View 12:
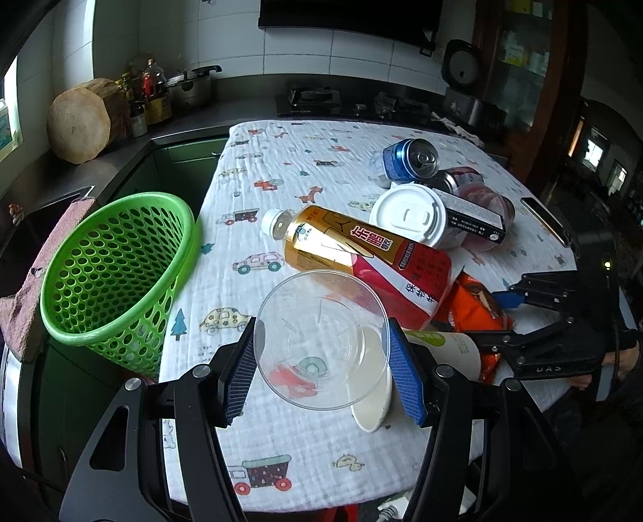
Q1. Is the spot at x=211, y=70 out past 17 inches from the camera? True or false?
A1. True.

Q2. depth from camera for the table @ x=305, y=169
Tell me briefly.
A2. Around 16.1 inches.

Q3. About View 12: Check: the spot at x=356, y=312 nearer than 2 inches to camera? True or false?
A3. False.

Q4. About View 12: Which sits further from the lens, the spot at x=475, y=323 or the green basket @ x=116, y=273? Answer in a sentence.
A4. The green basket @ x=116, y=273 is further.

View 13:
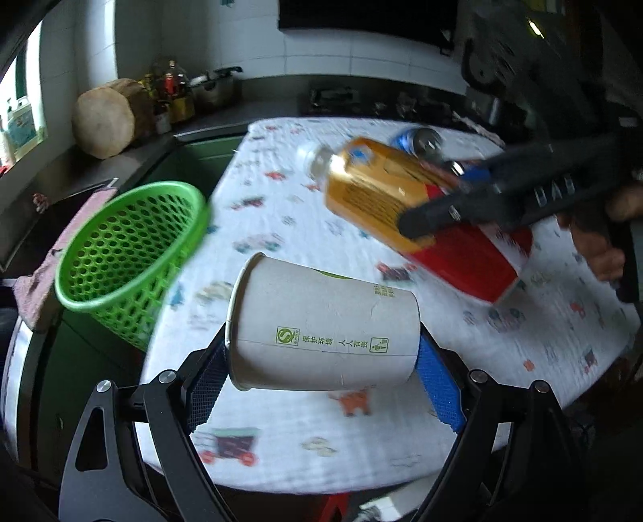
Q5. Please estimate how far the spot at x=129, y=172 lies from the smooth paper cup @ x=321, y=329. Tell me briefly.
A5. 27.5 inches

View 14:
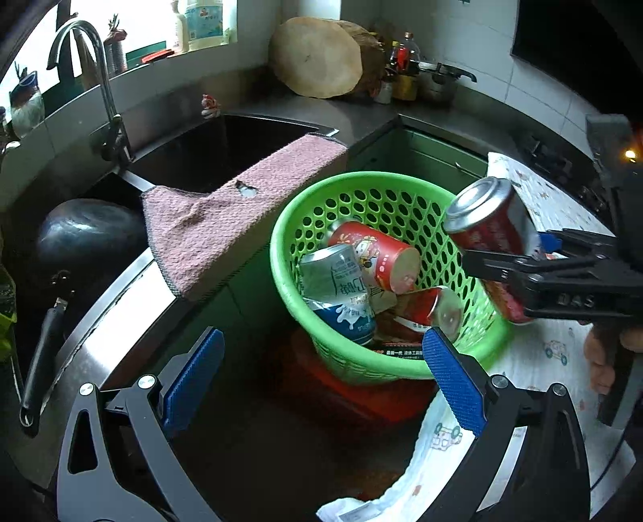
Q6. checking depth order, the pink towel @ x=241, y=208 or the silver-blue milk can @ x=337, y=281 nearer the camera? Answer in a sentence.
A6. Pretty sure it's the silver-blue milk can.

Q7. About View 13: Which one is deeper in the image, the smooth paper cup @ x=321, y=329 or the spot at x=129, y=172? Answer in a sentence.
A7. The more distant is the spot at x=129, y=172.

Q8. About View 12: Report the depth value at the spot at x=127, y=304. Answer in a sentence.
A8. It's about 14.9 inches away.

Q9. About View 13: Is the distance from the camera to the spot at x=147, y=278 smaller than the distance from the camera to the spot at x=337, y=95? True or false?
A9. True.

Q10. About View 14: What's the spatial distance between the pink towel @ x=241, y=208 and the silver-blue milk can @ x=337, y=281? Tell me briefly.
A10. Roughly 6.1 inches in a straight line.

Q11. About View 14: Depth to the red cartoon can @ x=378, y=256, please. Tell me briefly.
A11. 10.6 inches.

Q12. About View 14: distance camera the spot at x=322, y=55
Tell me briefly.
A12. Close to 22.5 inches.

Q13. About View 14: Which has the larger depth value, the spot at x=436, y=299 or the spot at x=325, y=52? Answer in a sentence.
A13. The spot at x=325, y=52 lies farther out.

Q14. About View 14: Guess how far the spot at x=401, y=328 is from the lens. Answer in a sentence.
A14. The spot at x=401, y=328 sits about 12.0 inches away.

